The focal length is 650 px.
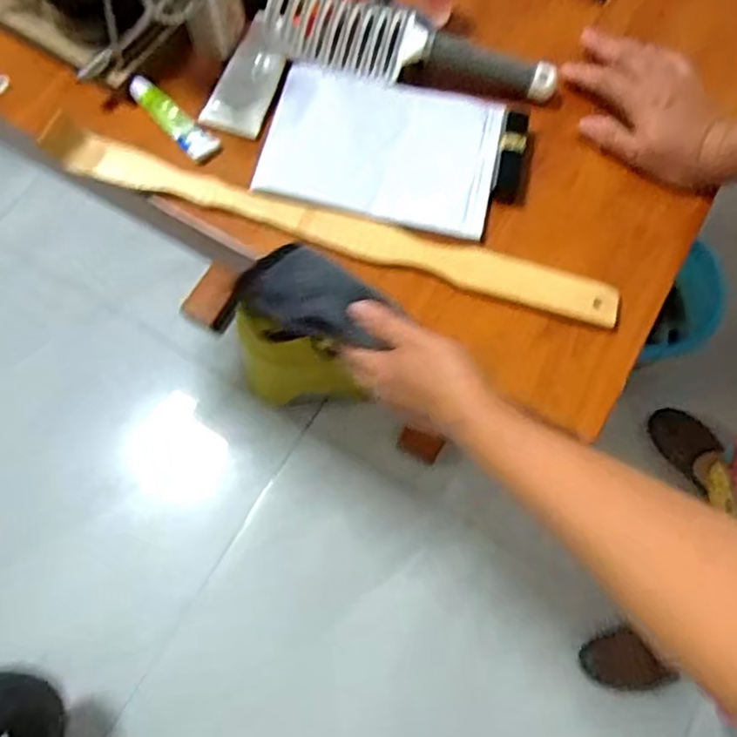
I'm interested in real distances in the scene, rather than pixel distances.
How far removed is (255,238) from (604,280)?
27.3 centimetres

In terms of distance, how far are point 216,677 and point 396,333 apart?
2.785 ft

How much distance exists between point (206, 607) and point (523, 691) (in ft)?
1.790

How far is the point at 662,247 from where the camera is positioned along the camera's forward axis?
19.89 inches

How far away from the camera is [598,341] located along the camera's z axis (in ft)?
1.574

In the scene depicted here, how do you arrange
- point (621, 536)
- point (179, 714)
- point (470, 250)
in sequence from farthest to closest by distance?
point (179, 714), point (470, 250), point (621, 536)

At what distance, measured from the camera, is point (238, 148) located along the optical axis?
0.539m

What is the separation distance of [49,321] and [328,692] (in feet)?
2.885

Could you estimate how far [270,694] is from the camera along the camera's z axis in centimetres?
107.4

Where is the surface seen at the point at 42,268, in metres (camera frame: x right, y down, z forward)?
(-0.655, -0.200, 1.295)

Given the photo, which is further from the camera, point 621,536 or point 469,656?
point 469,656

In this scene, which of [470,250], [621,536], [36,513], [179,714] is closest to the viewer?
[621,536]

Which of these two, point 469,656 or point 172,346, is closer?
point 469,656

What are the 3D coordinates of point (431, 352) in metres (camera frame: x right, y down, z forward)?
(0.043, -0.011, 0.442)

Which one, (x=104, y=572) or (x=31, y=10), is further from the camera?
(x=104, y=572)

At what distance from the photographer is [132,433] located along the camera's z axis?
4.013 feet

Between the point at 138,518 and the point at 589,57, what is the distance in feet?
3.273

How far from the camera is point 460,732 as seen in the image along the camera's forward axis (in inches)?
42.37

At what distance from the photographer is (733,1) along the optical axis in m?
0.619

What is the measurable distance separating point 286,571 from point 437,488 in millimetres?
301

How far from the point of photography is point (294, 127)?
53.5 centimetres

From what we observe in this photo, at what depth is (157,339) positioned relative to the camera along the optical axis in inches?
50.06

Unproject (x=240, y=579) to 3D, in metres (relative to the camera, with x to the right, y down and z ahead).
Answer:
(-0.216, 0.358, 1.093)
